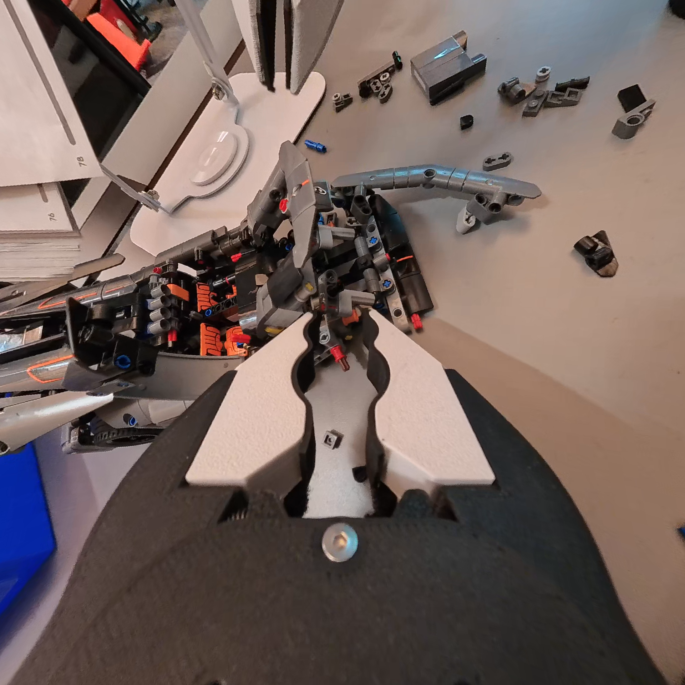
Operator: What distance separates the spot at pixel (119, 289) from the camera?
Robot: 17.3 cm
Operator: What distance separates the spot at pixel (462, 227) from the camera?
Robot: 17.0 cm
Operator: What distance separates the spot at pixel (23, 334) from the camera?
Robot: 16.6 cm
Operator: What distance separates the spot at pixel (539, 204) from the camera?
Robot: 16.1 cm
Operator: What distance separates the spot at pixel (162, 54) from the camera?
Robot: 243.2 cm
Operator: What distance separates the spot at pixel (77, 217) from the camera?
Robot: 40.2 cm
